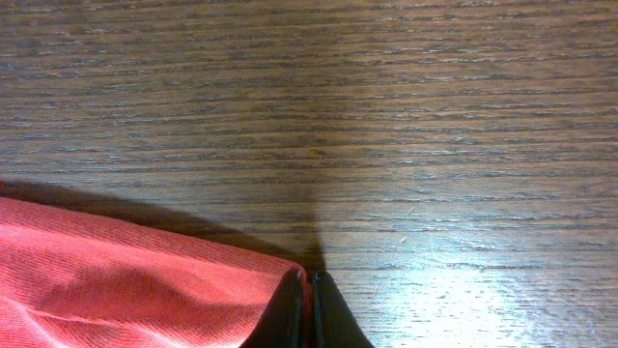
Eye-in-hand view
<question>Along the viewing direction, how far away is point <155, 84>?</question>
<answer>Around 8.7 centimetres</answer>
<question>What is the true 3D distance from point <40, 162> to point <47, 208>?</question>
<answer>Around 1.4 centimetres</answer>
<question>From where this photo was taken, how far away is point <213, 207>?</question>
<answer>Around 9.5 centimetres</answer>
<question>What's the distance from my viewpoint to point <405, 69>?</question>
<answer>Around 8.2 centimetres</answer>
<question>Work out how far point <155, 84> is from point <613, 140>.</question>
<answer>Around 12.5 centimetres</answer>
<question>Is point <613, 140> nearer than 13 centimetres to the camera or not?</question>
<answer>Yes</answer>
